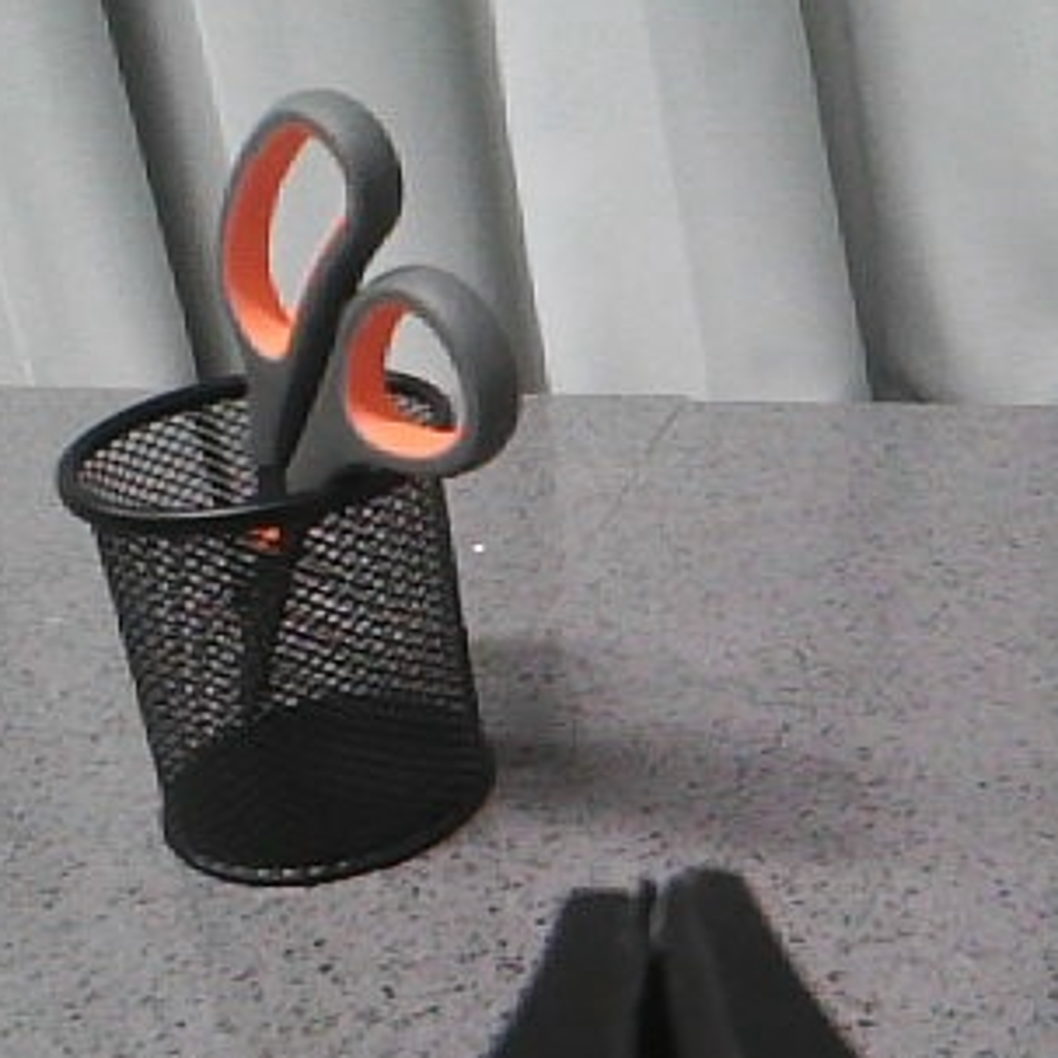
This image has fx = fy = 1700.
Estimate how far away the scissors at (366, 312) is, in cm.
32.3
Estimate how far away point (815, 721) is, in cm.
44.1
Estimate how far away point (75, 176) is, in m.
0.696
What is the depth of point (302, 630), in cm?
37.3
